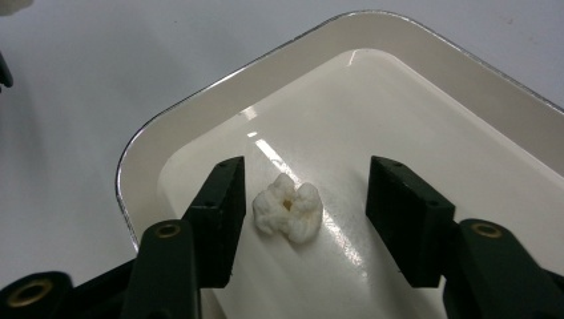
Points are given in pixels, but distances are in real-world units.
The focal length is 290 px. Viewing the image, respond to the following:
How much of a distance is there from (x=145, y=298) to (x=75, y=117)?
0.486 ft

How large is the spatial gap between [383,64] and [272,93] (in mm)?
59

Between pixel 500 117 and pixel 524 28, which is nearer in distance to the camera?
pixel 500 117

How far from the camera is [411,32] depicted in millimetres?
136

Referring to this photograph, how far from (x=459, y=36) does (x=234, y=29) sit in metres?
0.127

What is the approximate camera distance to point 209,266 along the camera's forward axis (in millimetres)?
67

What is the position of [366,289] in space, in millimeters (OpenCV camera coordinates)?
(28, 43, 96)

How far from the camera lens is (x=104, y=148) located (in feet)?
0.465

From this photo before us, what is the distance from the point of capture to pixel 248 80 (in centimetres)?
13.6

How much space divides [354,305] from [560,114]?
0.327 ft

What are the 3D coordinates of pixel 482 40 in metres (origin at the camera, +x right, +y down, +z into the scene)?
(0.105, -0.062, 0.150)

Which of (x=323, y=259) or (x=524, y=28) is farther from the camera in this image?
(x=524, y=28)

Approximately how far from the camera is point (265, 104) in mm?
142

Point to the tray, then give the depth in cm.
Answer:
[200,120], 13.3 cm

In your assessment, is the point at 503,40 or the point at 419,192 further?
the point at 503,40

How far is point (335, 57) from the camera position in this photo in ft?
0.501

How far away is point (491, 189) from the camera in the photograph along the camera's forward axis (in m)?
0.108

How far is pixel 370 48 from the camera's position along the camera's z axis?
0.498ft
